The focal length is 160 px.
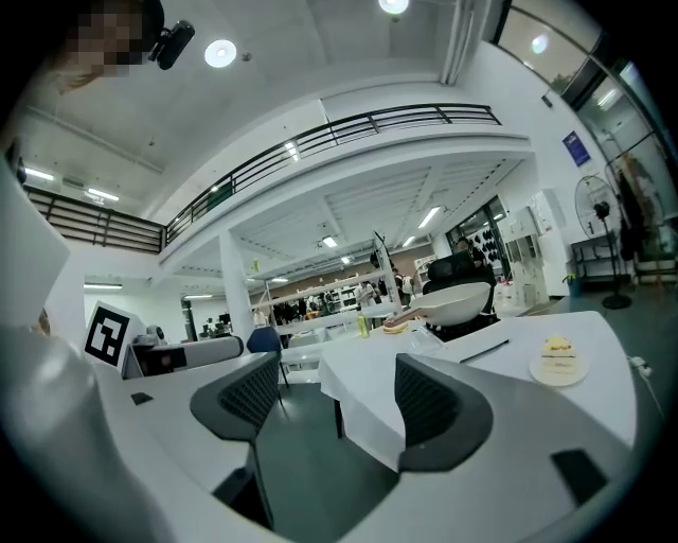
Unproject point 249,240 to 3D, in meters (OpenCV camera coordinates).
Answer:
(-1.849, -0.782, 3.198)

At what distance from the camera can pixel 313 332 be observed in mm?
3189

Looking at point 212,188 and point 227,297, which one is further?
point 212,188

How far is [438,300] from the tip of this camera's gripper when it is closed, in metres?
0.710

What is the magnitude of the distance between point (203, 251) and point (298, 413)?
301.5 centimetres

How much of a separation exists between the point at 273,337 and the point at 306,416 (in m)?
0.972

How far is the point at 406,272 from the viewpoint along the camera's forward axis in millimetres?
6161

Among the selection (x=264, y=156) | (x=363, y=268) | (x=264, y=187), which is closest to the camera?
(x=264, y=187)

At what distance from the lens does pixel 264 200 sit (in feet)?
6.619

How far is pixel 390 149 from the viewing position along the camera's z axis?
66.38 inches

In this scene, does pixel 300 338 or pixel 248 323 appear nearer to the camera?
pixel 248 323

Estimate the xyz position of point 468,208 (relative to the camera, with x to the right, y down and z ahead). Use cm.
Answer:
(419.6, -212.3, 393.1)

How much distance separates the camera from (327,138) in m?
2.126

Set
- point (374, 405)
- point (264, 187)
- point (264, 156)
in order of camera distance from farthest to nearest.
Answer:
point (264, 156) → point (264, 187) → point (374, 405)

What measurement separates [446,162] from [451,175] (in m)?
1.110

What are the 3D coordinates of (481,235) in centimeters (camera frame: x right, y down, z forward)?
(448.0, -122.9, 380.4)

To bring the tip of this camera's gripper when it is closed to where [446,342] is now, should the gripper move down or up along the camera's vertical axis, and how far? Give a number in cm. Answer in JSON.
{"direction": "down", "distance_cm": 14.9}

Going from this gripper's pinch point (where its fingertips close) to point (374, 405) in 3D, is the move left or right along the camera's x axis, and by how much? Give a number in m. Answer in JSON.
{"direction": "right", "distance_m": 0.113}

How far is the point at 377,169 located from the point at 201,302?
28.256 feet

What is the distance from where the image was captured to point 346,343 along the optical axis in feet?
3.238

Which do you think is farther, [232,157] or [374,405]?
[232,157]

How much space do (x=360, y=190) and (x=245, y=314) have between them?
267.3cm

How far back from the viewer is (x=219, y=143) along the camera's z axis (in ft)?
8.468

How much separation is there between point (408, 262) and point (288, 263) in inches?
215.73

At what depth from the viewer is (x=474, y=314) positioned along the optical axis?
15.81 inches

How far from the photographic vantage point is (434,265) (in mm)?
1015

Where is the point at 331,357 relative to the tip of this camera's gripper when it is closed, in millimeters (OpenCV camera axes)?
(-12, 384, 697)
